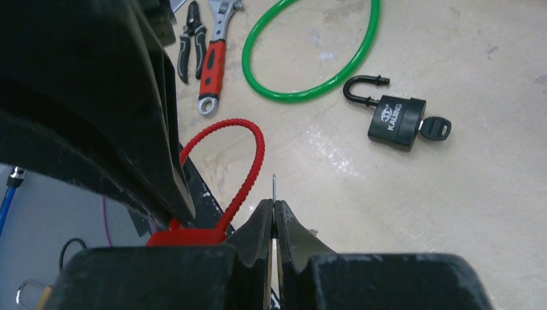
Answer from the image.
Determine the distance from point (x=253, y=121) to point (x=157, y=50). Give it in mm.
302 mm
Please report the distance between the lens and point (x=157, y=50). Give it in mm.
103 mm
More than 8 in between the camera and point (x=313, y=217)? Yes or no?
Yes
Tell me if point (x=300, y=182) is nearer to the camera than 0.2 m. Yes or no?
No
